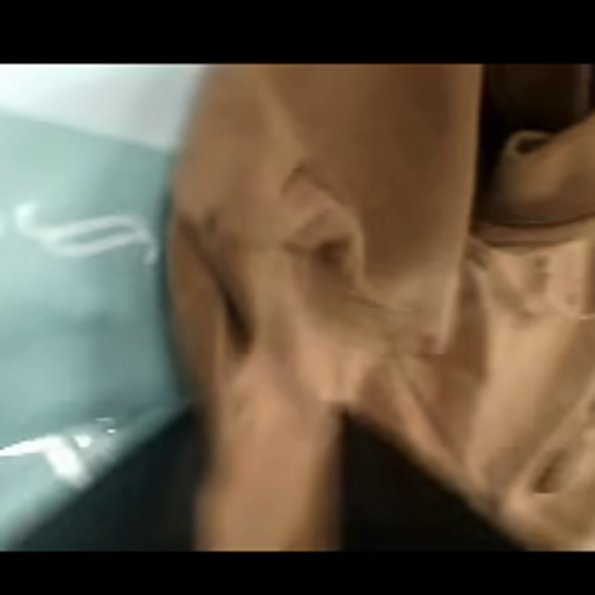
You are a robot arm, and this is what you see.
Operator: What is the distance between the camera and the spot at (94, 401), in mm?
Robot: I'd say 151 mm.
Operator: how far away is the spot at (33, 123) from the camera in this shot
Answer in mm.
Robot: About 117 mm.
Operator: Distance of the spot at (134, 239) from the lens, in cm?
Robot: Depth: 14.1 cm.
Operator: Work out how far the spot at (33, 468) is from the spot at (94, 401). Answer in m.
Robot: Roughly 0.019 m in a straight line.
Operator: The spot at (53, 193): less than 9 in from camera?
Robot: yes
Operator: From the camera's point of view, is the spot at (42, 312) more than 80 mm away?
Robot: yes
